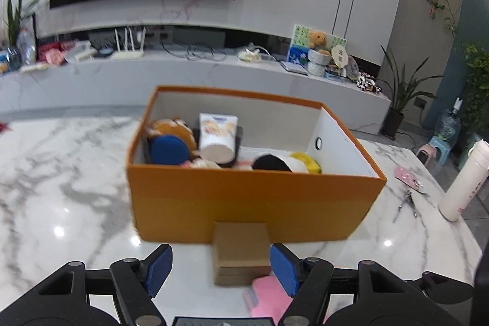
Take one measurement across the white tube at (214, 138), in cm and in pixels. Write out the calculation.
Actual span ≈ 4.8 cm
Edge pixels: (198, 138), (236, 140)
Span in pixels = √((236 − 198)² + (140 − 138)²) = 38 px
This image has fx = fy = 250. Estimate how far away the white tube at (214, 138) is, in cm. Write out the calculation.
Depth = focal length × actual span / span in pixels = 250 × 4.8 / 38 = 31.6 cm
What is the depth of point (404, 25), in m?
1.226
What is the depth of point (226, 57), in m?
1.398
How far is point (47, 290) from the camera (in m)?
0.069
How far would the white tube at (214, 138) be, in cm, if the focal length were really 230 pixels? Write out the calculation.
Depth = focal length × actual span / span in pixels = 230 × 4.8 / 38 = 29.1 cm
